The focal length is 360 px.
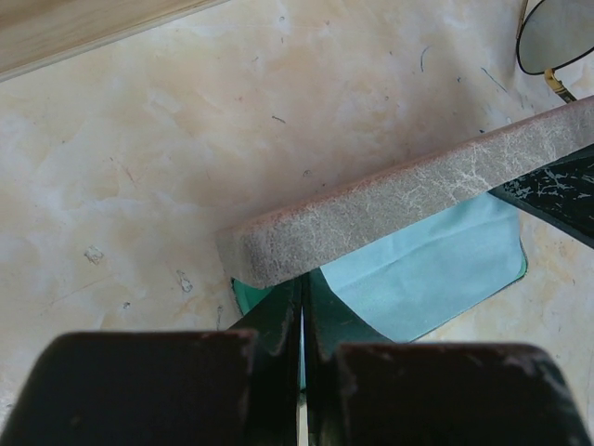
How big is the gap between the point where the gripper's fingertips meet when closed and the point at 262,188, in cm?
5.0

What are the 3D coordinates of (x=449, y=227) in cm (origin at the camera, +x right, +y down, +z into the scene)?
(7.6, 0.2, 18.5)

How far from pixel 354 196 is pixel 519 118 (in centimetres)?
20.1

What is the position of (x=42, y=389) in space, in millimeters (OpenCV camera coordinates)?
(-23, 14, 31)

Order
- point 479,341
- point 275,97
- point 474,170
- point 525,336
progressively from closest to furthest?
point 479,341 → point 474,170 → point 275,97 → point 525,336

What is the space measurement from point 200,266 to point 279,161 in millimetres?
64

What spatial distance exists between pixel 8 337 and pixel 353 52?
20.9 cm

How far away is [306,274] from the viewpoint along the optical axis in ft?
0.421

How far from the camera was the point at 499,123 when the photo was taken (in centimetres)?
23.2

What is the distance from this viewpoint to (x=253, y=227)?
3.60 inches

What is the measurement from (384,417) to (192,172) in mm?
154

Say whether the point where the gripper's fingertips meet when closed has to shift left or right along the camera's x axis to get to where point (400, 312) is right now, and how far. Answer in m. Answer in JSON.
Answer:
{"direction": "right", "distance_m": 0.048}

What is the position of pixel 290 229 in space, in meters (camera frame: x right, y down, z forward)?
(-0.003, 0.002, 0.091)

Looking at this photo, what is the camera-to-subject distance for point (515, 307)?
0.221 metres

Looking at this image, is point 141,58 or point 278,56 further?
point 278,56

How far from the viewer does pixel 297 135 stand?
0.610 ft

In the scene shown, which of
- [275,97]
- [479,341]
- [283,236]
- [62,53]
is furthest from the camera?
[275,97]

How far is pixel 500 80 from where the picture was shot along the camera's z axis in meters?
0.237

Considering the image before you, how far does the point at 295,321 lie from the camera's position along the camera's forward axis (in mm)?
91

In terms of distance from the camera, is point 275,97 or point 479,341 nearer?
point 479,341

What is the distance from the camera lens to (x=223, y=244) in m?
0.162

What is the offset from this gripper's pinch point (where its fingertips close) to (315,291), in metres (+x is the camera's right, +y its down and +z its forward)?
(0.003, 0.001, -0.040)

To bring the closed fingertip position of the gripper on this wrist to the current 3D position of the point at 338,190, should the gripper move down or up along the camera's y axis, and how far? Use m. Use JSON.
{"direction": "up", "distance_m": 0.028}

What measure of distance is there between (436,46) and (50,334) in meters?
0.252

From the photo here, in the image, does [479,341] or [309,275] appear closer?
[479,341]

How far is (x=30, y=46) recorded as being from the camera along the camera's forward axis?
0.455 ft

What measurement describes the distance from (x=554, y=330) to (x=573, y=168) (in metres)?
0.131
